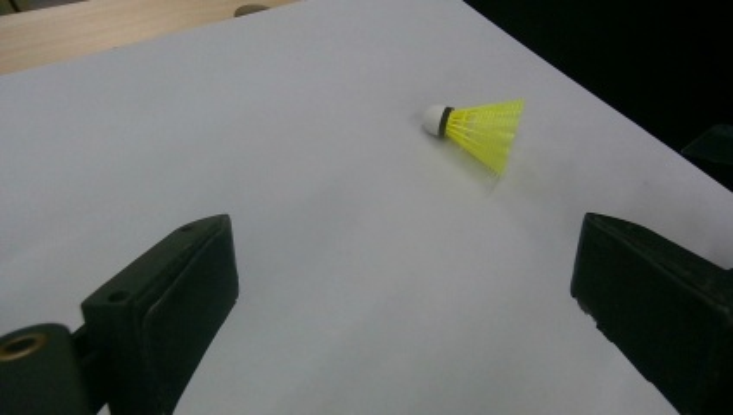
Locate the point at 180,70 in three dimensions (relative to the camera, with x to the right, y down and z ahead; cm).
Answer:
(-15.5, -11.4, 31.0)

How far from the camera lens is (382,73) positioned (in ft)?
1.22

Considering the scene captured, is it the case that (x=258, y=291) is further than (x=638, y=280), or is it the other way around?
(x=258, y=291)

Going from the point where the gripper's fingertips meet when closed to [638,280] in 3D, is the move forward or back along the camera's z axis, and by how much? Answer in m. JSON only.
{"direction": "back", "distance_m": 0.042}

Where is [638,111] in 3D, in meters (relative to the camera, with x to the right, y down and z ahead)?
(0.444, -0.157, 0.609)

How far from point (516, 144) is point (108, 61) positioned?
360 millimetres

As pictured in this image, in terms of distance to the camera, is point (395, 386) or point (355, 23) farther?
point (355, 23)

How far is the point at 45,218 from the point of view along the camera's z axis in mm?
223

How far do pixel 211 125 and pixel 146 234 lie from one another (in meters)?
0.10

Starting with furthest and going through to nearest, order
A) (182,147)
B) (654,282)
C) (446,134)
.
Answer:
(446,134), (182,147), (654,282)

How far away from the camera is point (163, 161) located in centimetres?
26.2

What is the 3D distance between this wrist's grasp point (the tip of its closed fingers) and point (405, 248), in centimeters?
16.0

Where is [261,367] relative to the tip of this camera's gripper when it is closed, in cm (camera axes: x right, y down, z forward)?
(-6.8, 8.2, 9.6)

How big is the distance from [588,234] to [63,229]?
0.887 feet

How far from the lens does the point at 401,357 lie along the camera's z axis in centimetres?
23.0

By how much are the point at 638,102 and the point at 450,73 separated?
40.9 centimetres

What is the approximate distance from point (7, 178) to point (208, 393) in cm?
18.3

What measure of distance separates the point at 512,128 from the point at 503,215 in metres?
0.07

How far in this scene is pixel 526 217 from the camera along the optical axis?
1.030 ft

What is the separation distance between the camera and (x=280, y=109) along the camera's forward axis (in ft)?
1.03

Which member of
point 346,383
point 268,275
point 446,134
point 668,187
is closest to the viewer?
point 346,383

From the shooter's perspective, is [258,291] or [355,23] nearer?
[258,291]

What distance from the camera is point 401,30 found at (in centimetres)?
42.0

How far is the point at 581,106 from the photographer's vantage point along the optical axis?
0.42m

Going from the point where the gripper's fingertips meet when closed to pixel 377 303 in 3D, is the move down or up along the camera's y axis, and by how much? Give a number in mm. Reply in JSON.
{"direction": "down", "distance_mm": 55}

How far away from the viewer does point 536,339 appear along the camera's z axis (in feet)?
0.84

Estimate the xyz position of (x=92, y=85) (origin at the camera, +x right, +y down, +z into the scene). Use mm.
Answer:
(-207, -92, 280)
